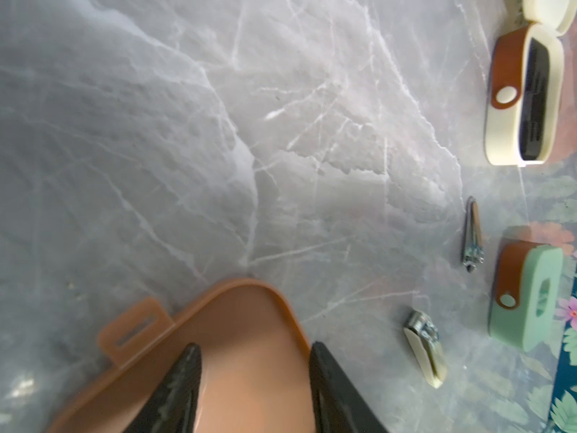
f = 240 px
How far past the fingertips, in the pointing direction, is the lid located at <544, 15> in inches? Tell me briefly.
Answer: The lid located at <544, 15>: 7.5 inches.
tool tip to the small clipper located at <419, 328>, distance please
I need it in inches. Tell me briefly.
Answer: About 5.7 inches straight-line.
the move, not forward, that aims the claw at the lid located at <544, 15> in inches? Tell me briefly.
Answer: 9.4 inches to the right and 5.4 inches up.
